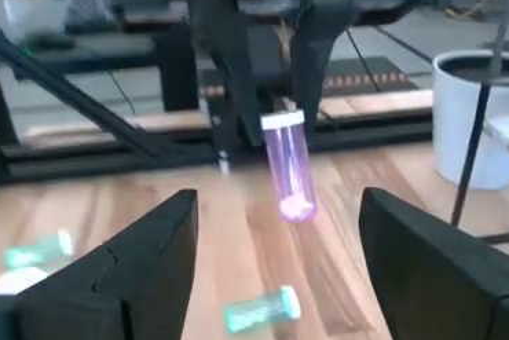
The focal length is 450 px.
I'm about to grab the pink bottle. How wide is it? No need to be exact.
2 cm
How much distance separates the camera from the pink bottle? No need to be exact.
26 cm
